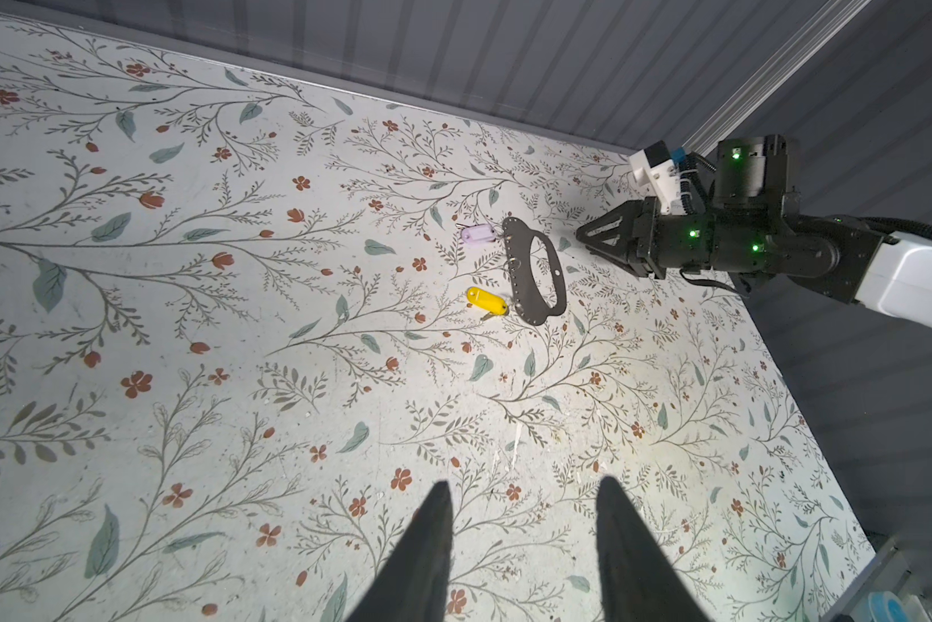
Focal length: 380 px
The gripper needs to line up with the yellow key located at (x=487, y=299); what side-to-side move does that take?
1: 4.1 cm to the left
2: 4.1 cm to the right

1

Relative to my fingertips, how far to the side is the lilac key located at (x=477, y=234)?
1: 5.6 cm to the right
2: 5.6 cm to the left

2

Given the gripper's current pointing direction, how far ahead of the fingertips is the yellow key located at (x=487, y=299)?
1: 50.2 cm
2: 32.2 cm
3: 20.6 cm

2

Depth reading at the lilac key located at (x=477, y=234)?
1: 10.2 cm
2: 103.2 cm
3: 47.8 cm
4: 22.1 cm

3

